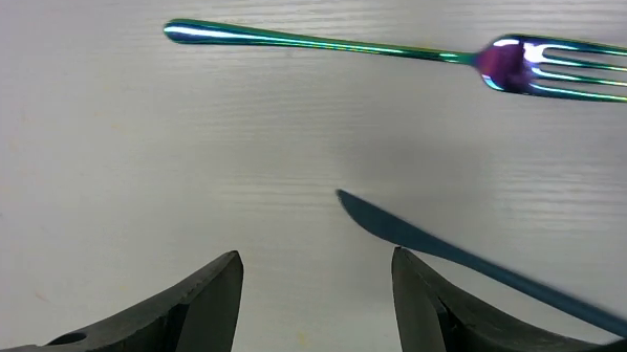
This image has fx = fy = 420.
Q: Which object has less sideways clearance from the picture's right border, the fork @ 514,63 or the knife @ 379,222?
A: the fork
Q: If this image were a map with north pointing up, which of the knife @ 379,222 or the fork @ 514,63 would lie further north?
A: the fork
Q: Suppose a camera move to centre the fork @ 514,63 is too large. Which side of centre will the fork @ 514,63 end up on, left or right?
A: left
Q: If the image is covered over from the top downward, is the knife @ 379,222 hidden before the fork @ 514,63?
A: no
